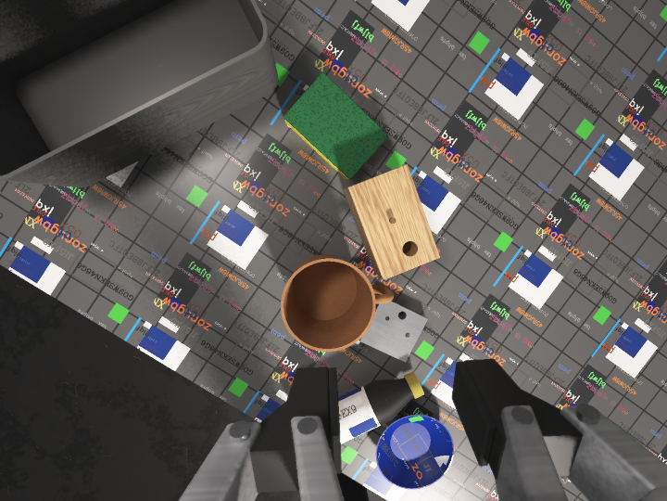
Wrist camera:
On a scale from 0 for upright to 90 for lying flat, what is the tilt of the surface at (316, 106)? 90 deg.
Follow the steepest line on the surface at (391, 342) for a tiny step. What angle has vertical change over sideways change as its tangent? 0 deg.
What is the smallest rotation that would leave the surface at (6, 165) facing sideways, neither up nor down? 0 deg.
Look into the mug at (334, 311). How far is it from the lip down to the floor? 8 cm.
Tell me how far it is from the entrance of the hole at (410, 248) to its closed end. 3 cm.
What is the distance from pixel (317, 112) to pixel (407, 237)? 17 cm.
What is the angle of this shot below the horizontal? 83 deg.
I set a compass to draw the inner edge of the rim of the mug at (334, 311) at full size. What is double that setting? 9 cm.
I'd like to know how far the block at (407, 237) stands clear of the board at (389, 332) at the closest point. 3 cm.
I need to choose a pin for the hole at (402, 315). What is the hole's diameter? 1 cm.
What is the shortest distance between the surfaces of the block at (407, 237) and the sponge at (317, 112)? 1 cm.
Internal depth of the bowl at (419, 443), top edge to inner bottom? 2 cm.
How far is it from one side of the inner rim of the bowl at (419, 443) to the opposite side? 10 cm.
